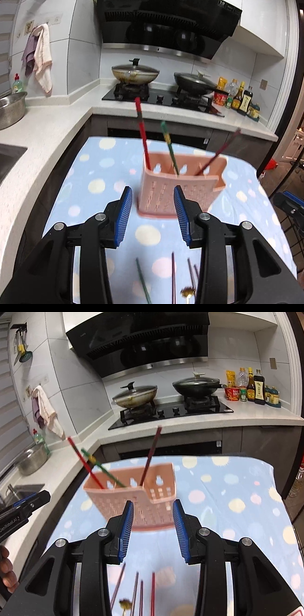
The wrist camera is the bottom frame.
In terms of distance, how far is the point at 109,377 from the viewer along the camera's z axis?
3.408 ft

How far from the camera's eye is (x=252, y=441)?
665 mm

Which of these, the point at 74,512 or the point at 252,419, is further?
the point at 252,419

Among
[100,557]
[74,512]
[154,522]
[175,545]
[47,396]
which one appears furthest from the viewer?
[47,396]

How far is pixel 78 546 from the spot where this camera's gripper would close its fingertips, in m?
0.076

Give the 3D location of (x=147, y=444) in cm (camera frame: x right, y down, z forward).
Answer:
(-2.2, -10.6, 77.4)

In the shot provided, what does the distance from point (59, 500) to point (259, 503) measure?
0.663 meters

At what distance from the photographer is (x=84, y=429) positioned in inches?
33.92

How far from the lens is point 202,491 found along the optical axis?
382mm

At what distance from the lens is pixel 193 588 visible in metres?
0.185

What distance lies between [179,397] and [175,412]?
41.6cm

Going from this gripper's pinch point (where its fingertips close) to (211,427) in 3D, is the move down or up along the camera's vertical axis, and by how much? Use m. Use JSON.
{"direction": "up", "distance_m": 0.225}

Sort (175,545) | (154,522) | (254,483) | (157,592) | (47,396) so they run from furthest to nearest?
1. (47,396)
2. (254,483)
3. (154,522)
4. (175,545)
5. (157,592)

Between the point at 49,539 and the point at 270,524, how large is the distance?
0.669 m

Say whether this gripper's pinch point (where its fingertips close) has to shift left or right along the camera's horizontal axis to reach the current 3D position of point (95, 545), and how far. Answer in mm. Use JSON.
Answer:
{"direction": "left", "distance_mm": 31}

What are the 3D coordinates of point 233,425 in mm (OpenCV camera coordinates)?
(409, -197, 629)

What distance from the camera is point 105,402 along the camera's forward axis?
3.820 feet

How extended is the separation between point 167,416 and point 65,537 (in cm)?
77.5

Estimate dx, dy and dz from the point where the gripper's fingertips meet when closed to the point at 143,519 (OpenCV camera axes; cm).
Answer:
(-2.0, 7.8, 17.1)

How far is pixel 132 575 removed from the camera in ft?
0.763

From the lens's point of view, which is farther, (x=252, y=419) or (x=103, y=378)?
(x=103, y=378)

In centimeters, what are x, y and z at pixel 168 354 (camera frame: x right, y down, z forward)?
(11.8, -81.9, 85.0)

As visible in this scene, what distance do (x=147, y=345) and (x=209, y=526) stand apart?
44.10 inches

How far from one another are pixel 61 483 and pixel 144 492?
0.421 meters

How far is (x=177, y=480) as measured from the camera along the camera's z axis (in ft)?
1.456

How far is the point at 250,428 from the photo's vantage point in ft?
2.055
